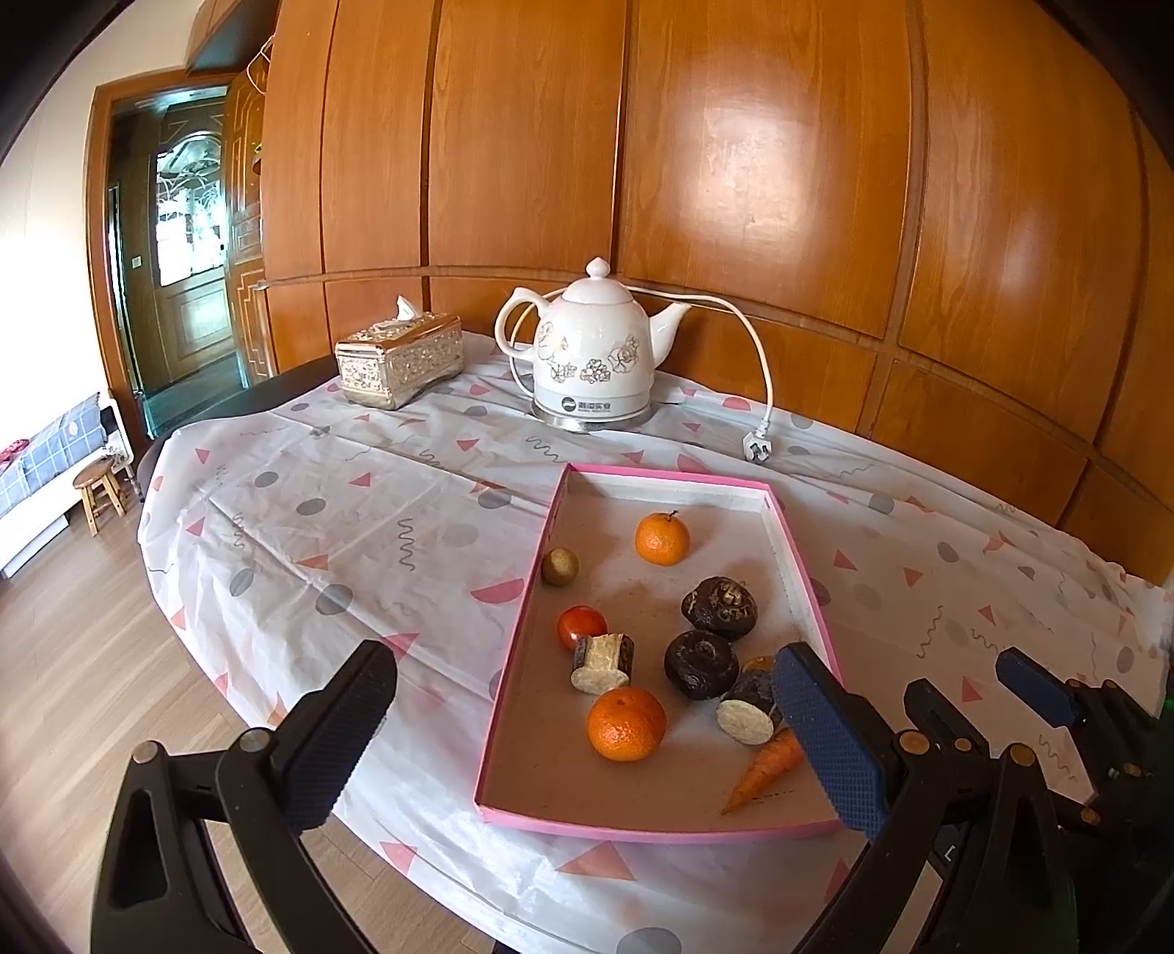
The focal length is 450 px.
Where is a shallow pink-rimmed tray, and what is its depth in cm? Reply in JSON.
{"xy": [544, 780], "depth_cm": 19.4}
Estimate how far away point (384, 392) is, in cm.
54.6
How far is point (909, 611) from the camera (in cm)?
29.9
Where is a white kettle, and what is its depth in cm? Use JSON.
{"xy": [596, 349], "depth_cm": 46.4}
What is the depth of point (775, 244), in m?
0.445
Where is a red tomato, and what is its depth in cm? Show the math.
Location: (580, 621)
Edge pixels: (558, 635), (601, 614)
Size in the image = sqrt((601 - 558)^2 + (635 - 614)^2) = 48 px
True size: about 2.7 cm
Depth = focal length * true size / size in the image = 450 * 2.7 / 48 = 25.3 cm
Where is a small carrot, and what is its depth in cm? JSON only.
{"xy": [780, 753], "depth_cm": 18.8}
